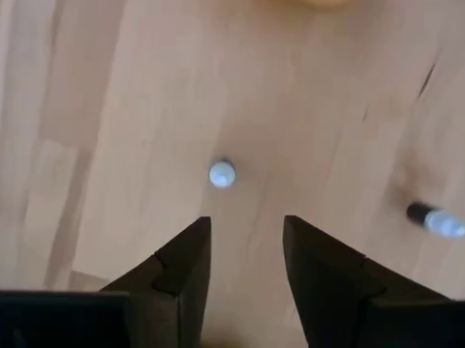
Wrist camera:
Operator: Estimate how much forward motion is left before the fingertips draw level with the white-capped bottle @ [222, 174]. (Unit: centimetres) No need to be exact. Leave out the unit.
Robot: 13
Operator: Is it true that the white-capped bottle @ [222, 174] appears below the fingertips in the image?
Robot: no
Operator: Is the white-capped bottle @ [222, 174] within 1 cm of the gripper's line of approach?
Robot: no
